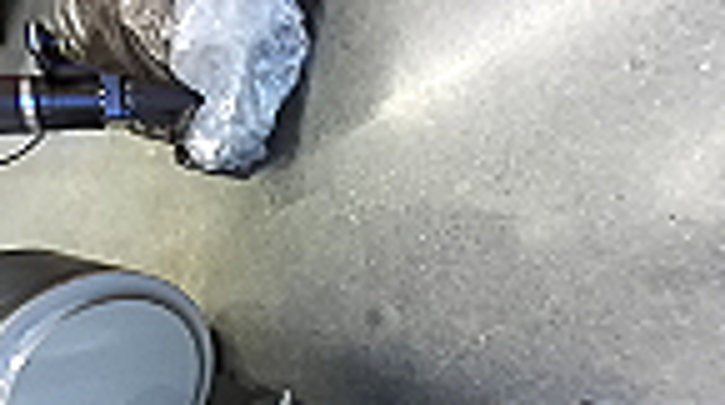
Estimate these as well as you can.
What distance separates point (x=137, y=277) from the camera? 33.5cm
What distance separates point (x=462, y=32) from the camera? 41.8cm
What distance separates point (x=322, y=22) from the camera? 52.9cm
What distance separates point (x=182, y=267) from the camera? 74.6cm
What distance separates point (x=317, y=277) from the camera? 53.9cm
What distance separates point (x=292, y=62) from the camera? 51.7cm
